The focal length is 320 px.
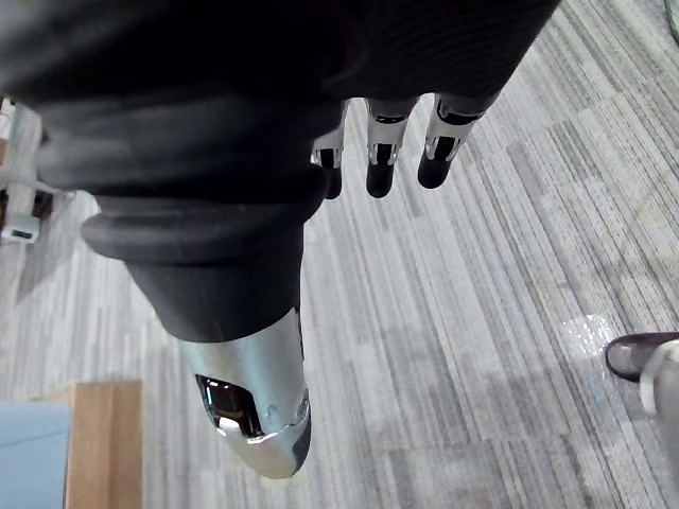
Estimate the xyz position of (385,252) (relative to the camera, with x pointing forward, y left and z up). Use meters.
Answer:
(0.681, -0.113, 0.028)

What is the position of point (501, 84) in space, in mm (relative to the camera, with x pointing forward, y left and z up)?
(87, -45, 49)

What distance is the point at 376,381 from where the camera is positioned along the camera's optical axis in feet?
2.07

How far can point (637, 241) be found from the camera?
0.48 m

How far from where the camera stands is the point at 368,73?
0.06 metres

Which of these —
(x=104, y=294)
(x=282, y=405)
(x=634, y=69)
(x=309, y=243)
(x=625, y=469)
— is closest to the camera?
(x=282, y=405)

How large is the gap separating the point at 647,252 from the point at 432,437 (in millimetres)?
436

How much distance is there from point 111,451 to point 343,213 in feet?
3.15

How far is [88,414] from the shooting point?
92.0 cm

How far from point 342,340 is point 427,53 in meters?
0.66

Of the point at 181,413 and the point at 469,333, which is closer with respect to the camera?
the point at 469,333

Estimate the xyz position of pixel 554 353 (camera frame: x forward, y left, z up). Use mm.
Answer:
(494, -339, -134)

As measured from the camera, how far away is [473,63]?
64mm

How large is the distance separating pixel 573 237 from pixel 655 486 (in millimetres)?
353

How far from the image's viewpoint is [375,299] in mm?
670

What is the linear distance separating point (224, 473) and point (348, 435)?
0.38m

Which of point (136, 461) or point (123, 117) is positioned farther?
point (136, 461)

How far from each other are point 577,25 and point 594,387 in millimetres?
631

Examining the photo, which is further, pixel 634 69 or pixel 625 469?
pixel 634 69

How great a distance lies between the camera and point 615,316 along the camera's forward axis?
0.47 m

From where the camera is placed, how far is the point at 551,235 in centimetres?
53.3

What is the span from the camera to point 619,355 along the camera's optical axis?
45.1 centimetres

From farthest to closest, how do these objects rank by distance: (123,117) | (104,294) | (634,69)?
(104,294) > (634,69) > (123,117)
